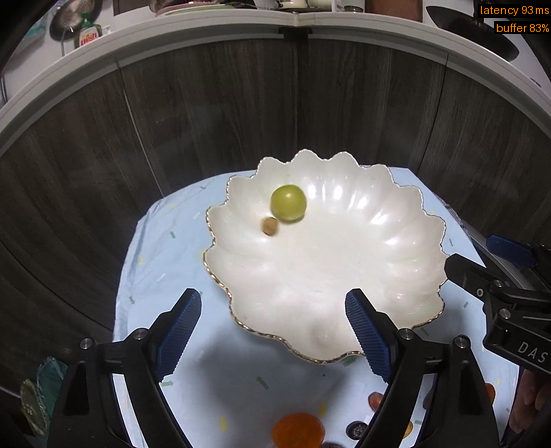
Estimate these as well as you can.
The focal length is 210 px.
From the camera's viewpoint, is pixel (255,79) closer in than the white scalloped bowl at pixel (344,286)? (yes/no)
No

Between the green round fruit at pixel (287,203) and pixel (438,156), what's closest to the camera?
The green round fruit at pixel (287,203)

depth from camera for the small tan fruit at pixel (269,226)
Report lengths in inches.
About 10.8 in

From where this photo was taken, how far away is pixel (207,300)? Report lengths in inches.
About 9.0 in

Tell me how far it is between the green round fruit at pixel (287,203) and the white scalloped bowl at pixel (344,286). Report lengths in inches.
About 4.8 in

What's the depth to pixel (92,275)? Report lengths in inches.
About 14.3 in

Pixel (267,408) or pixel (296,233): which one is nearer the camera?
Pixel (267,408)

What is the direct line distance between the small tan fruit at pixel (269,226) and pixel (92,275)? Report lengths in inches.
About 17.7 in

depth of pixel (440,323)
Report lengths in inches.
About 7.2 in

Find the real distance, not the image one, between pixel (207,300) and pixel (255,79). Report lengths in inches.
About 18.7 in

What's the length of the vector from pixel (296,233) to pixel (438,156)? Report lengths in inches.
About 14.3 in

